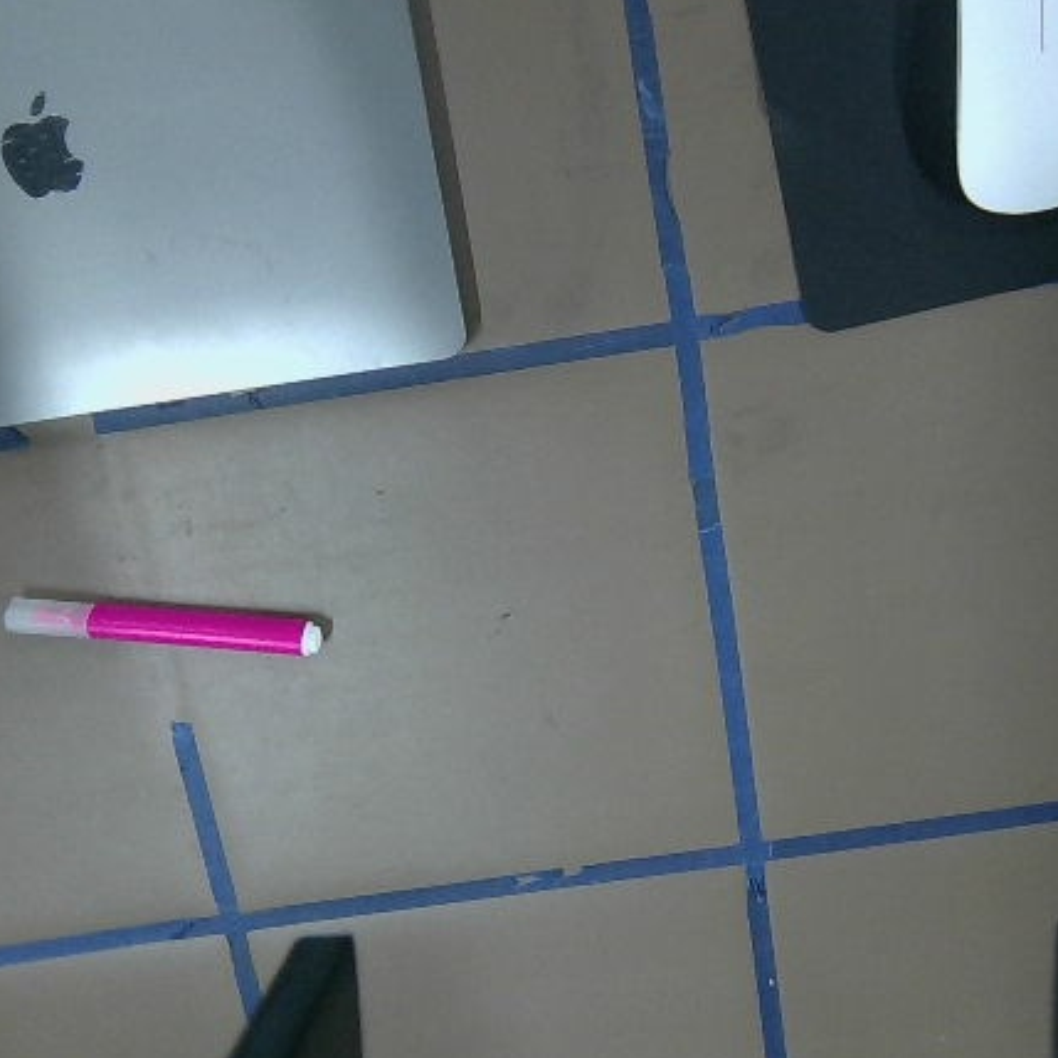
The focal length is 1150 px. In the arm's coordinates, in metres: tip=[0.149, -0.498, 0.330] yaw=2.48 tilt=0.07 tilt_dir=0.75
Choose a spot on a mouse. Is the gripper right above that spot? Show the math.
Mouse: pixel (1034, 8)
Spot straight below the gripper: (651, 533)
Error right in the picture ≈ 0.145 m
Error up in the picture ≈ 0.199 m
Picture right, in the arm's axes = (cos(yaw), sin(yaw)) = (cos(2.48), sin(2.48)) = (-0.789, 0.614)
Picture up, in the arm's axes = (-sin(yaw), cos(yaw)) = (-0.614, -0.789)
Move = error right × picture right + error up × picture up = 0.145 × (-0.789, 0.614) + 0.199 × (-0.614, -0.789) = (-0.237, -0.068) m
New position = tip + move = (0.149, -0.498) + (-0.237, -0.068) = (-0.088, -0.566) m
Length of the move = √((-0.237)² + (-0.068)²) = 0.247 m
Lined up (within 0.02 m)? 0.247 ≥ 0.02, so no
